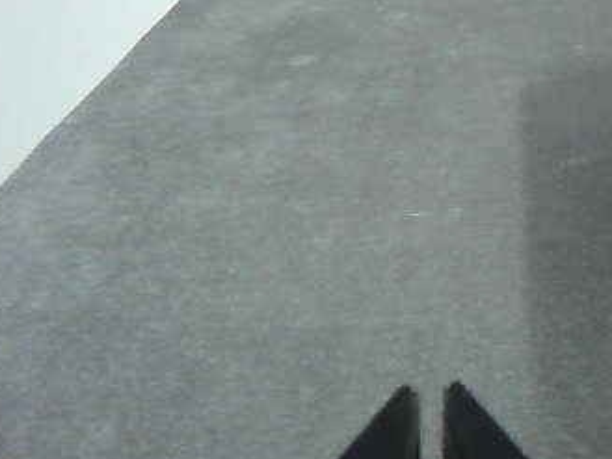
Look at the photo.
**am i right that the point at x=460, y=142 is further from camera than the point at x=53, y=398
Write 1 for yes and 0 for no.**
1

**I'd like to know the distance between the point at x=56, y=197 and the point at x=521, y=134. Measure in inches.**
9.5 inches.

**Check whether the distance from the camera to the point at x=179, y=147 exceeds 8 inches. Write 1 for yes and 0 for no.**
1

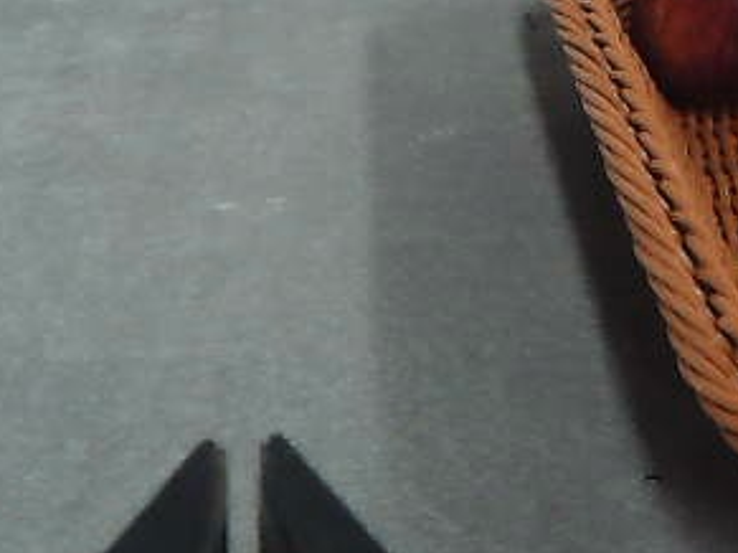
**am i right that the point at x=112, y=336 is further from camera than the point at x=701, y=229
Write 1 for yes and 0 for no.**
1

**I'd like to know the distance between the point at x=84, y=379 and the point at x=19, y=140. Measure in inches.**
5.7 inches.

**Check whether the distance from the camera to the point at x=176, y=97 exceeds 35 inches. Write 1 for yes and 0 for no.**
0

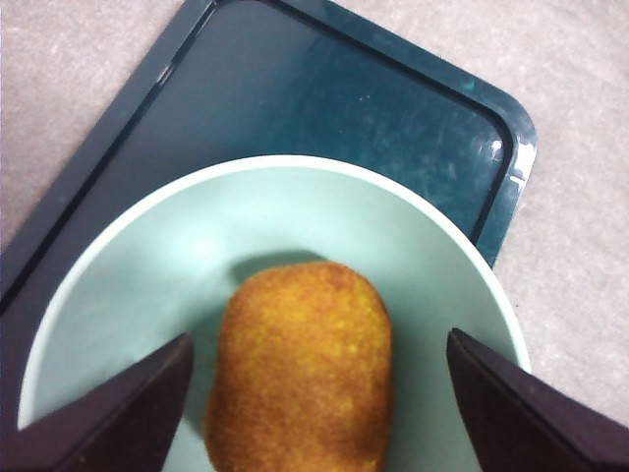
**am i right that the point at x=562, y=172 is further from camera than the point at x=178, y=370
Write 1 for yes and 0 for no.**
1

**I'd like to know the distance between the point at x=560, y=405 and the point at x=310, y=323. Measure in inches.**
2.5 inches.

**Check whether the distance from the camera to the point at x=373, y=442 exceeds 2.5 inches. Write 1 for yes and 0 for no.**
1

